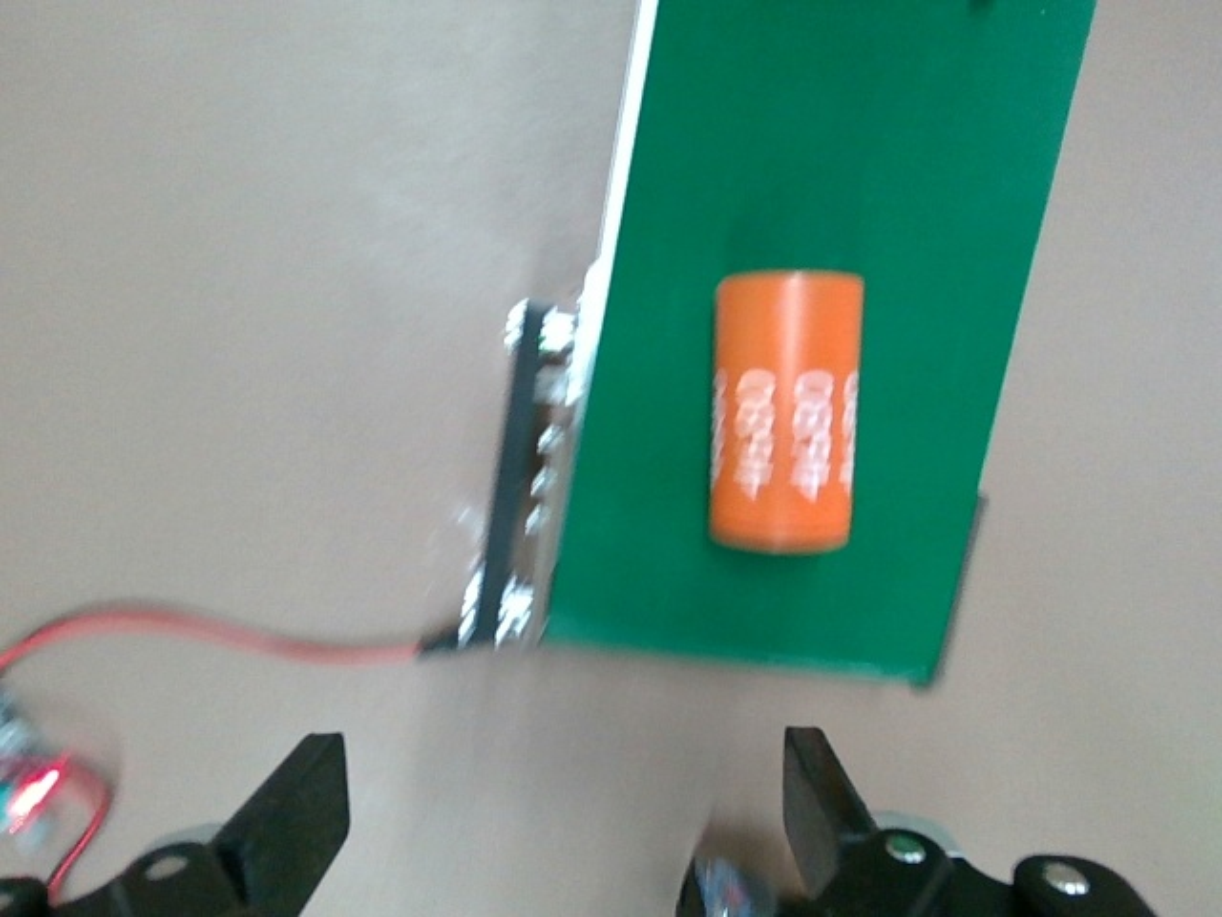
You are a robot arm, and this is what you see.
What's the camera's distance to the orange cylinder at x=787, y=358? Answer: 22.8 cm
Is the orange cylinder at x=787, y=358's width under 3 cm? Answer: No
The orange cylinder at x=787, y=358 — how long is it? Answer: 8.8 cm
